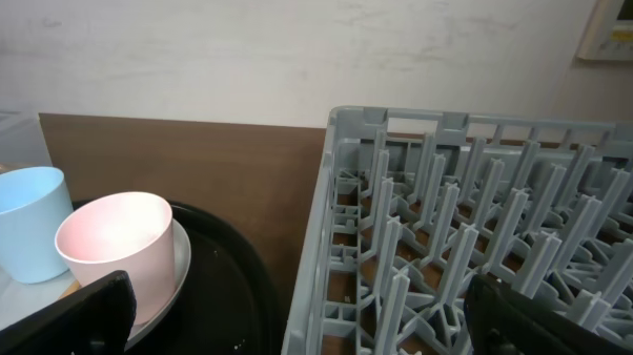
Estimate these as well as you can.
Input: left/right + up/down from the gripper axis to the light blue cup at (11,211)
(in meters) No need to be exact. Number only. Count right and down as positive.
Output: (-0.21, 0.06)
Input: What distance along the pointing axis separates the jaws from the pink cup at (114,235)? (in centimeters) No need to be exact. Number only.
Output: 15
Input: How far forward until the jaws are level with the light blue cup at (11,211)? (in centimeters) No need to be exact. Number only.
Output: 14
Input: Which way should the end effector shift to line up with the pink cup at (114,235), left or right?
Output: left
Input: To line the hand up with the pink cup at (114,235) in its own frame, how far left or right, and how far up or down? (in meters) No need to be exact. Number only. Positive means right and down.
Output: (-0.15, 0.10)
